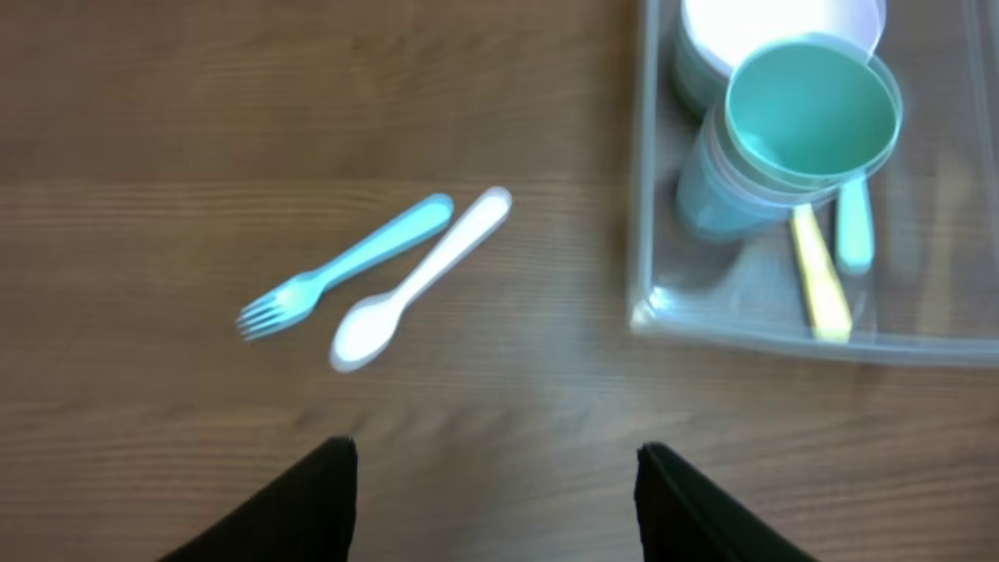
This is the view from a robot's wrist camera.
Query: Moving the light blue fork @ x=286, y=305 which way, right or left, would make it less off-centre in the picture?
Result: Right.
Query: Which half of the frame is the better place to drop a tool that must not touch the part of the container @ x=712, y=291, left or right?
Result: Left.
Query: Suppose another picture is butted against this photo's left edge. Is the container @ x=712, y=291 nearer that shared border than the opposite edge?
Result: No.
